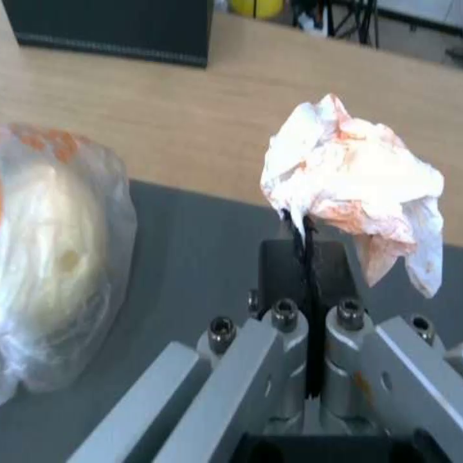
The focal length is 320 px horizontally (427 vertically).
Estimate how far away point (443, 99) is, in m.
0.42
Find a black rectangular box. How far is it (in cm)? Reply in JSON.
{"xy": [169, 31], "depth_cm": 33.3}
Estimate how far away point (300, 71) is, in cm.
39.0
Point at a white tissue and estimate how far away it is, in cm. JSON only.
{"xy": [340, 169], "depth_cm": 12.1}
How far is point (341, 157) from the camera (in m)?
0.12
